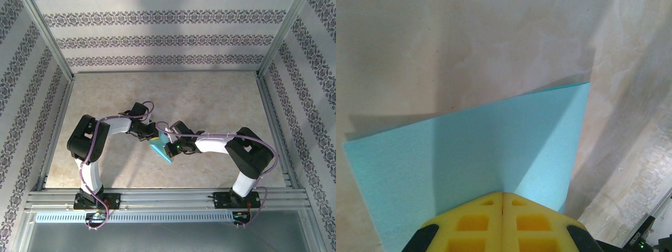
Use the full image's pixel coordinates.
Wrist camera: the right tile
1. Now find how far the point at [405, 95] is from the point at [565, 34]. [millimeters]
65
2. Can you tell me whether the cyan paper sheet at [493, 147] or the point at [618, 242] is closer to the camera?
cyan paper sheet at [493, 147]
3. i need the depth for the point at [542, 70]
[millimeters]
81
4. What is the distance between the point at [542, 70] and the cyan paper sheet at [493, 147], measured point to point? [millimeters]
36
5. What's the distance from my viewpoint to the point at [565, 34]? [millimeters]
83
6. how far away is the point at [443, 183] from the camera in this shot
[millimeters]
71
